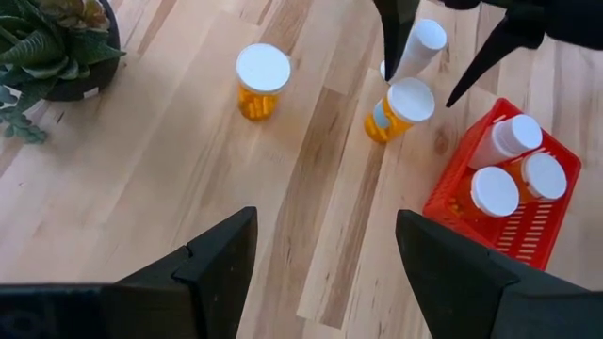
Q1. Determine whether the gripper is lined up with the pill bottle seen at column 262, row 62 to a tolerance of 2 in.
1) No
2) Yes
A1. 1)

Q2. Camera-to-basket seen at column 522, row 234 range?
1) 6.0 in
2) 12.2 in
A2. 2)

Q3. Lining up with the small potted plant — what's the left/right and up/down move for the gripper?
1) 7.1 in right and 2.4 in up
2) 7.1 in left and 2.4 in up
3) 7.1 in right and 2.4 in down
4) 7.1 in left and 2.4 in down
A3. 2)

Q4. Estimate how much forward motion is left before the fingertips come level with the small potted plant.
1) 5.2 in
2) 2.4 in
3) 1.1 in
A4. 1)

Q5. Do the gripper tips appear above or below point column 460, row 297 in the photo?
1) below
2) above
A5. 2)

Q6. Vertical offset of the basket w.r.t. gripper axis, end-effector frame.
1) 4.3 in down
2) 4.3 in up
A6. 1)

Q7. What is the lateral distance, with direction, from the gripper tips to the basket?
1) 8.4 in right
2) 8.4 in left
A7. 1)

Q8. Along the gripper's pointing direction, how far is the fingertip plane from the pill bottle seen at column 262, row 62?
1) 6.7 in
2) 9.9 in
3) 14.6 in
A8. 1)

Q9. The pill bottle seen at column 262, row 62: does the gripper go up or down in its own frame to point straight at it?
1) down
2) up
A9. 2)

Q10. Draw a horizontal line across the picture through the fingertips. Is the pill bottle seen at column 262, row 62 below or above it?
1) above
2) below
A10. 1)

